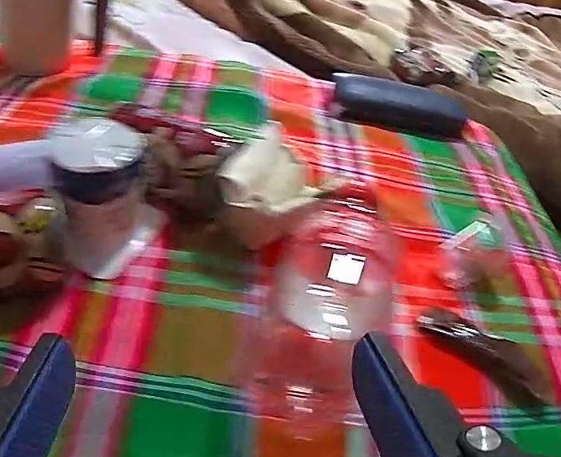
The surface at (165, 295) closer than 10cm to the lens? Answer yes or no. No
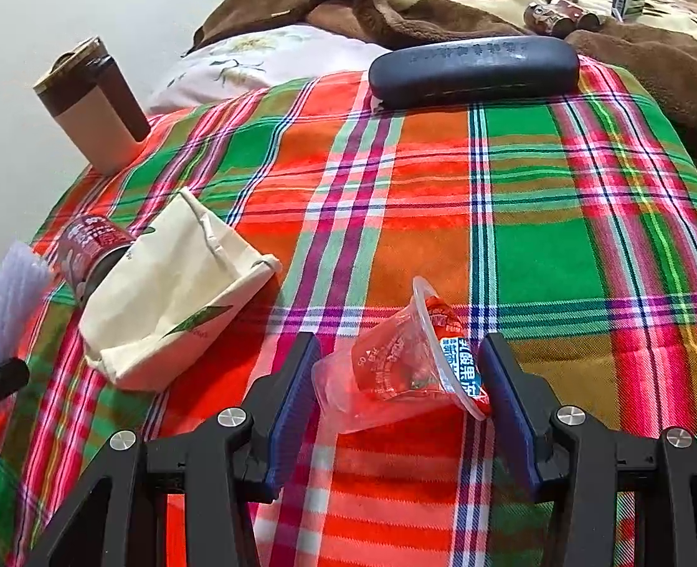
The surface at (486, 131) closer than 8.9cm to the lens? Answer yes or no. No
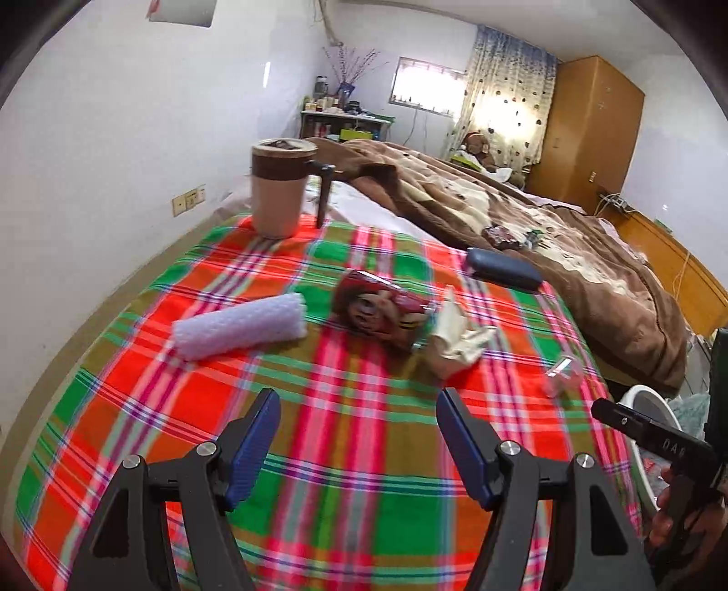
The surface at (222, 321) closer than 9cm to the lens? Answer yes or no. No
